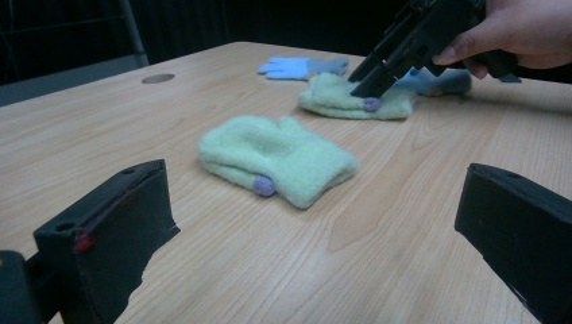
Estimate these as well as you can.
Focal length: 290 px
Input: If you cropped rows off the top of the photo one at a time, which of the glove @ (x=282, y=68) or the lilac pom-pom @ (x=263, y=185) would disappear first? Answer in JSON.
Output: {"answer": "the glove"}
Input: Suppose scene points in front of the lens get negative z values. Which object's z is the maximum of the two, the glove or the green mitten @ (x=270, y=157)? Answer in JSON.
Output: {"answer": "the green mitten"}
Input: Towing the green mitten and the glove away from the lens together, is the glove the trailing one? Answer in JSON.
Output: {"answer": "no"}
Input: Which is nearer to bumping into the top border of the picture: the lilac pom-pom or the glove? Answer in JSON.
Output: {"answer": "the glove"}
